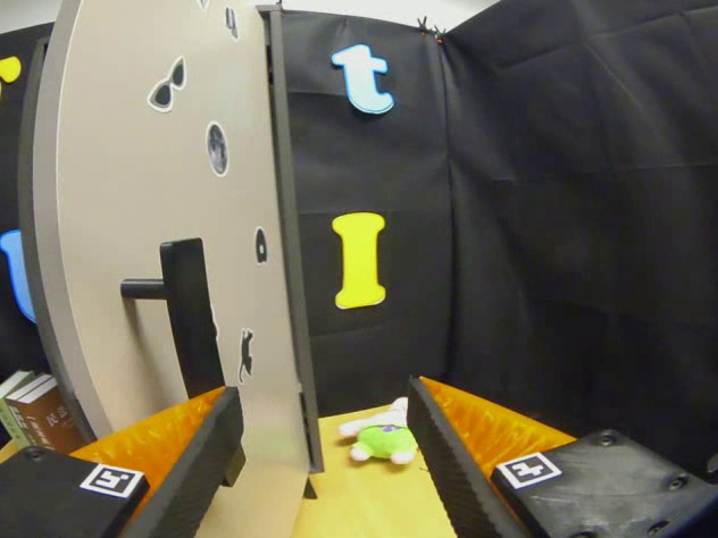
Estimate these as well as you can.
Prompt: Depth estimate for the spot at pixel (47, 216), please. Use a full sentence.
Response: In camera coordinates, the spot at pixel (47, 216) has a depth of 10.6 cm.

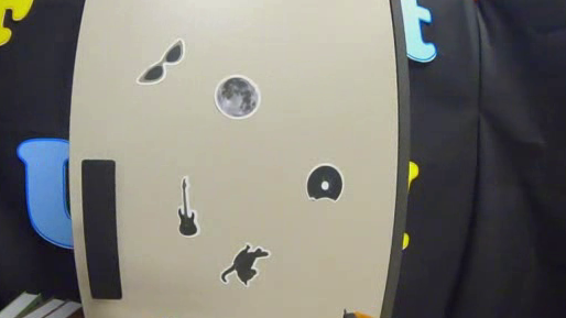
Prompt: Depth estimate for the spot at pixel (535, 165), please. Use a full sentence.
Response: In camera coordinates, the spot at pixel (535, 165) has a depth of 81.0 cm.

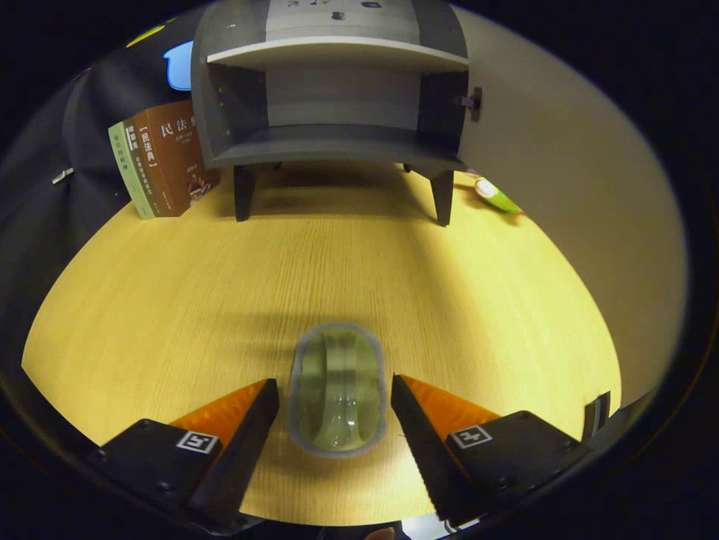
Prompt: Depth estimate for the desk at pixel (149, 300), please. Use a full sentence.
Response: In camera coordinates, the desk at pixel (149, 300) has a depth of 21.4 cm.

